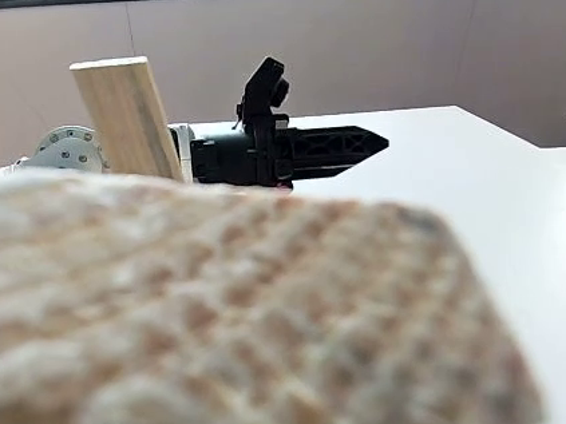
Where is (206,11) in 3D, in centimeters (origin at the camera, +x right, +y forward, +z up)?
(-22.6, 128.1, 57.5)

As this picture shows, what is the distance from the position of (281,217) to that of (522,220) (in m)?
0.550

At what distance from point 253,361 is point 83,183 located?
3.7cm

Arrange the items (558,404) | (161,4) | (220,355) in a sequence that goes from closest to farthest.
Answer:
(220,355), (558,404), (161,4)

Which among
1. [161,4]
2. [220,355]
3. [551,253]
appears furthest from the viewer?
[161,4]

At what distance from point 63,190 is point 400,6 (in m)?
1.503

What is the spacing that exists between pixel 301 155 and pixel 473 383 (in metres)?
0.280

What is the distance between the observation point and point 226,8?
1289 millimetres

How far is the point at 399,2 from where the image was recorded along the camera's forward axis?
1.372m

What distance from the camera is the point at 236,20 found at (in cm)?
130.6

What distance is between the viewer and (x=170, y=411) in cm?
4.2

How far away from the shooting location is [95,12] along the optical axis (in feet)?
4.001

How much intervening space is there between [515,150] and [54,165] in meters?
0.712

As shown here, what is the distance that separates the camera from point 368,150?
0.315m

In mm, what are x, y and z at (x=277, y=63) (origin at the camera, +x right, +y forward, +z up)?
(-5, 329, 110)

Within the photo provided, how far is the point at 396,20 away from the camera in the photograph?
1.390 m

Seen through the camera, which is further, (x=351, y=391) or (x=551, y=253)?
(x=551, y=253)

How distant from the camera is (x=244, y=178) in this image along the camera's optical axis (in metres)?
0.322

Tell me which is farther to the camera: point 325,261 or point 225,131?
point 225,131

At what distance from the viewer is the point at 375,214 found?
6.6 cm

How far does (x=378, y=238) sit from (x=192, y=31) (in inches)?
53.82

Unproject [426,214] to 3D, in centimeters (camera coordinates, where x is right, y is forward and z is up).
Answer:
(2.3, 6.9, -0.1)
